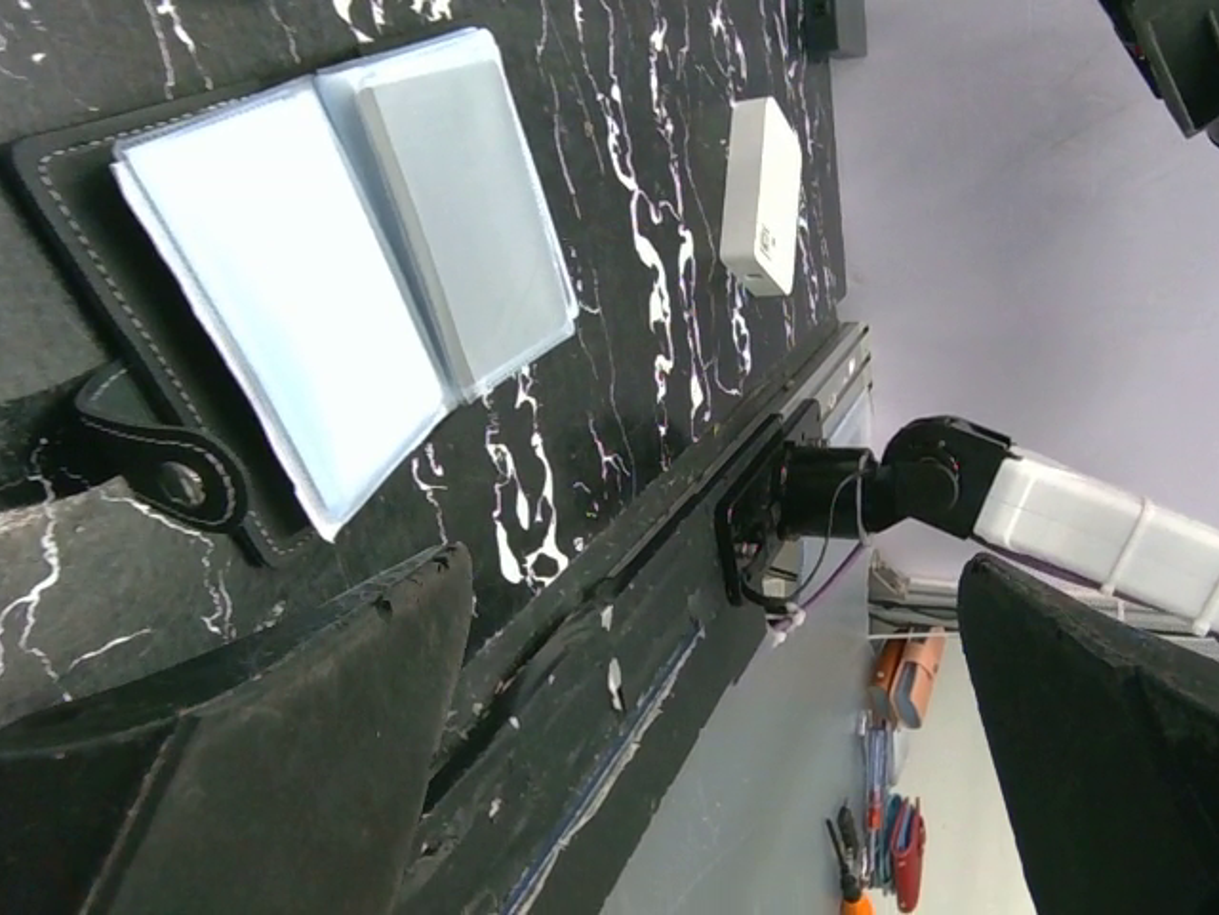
[request] How far from the camera would you say the black bifold is?
A. 11.3 centimeters
B. 37.5 centimeters
C. 68.4 centimeters
D. 20.6 centimeters
[reply] D
[request] What would a ruler say the white box is, lengthwise?
A. 6.8 centimeters
B. 11.4 centimeters
C. 4.1 centimeters
D. 19.1 centimeters
[reply] B
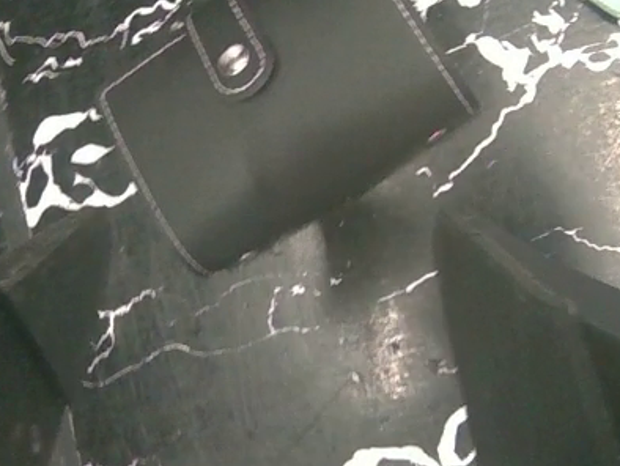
[request] How far from the camera would you say the black snap wallet is?
A. 5.7 centimeters
B. 20.4 centimeters
C. 3.0 centimeters
D. 10.8 centimeters
[reply] B
